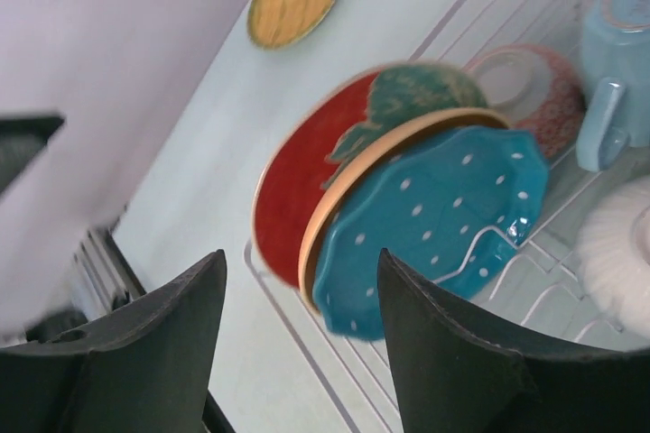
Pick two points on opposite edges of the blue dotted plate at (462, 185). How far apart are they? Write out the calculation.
Physical size ≈ 18.0 cm
Edges: (313, 297), (536, 145)
Size in pixels = √((536 - 313)² + (297 - 145)²) = 270 px
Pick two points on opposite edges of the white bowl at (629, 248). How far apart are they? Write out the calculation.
Physical size ≈ 9.8 cm
Edges: (630, 182), (630, 329)
Size in pixels = 329 - 182 = 147 px
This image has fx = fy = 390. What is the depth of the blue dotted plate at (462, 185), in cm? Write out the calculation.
Distance from the camera = focal length × physical size / size in pixels = 390 × 18.0 / 270 = 26.0 cm
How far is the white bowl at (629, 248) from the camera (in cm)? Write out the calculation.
Distance from the camera = focal length × physical size / size in pixels = 390 × 9.8 / 147 = 26.0 cm
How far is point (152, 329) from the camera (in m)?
0.078
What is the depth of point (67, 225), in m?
0.766
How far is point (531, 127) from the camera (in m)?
0.313
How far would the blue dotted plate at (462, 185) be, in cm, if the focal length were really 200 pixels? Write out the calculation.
Distance from the camera = focal length × physical size / size in pixels = 200 × 18.0 / 270 = 13.3 cm
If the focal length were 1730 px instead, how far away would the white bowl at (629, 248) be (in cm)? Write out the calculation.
Distance from the camera = focal length × physical size / size in pixels = 1730 × 9.8 / 147 = 115.3 cm
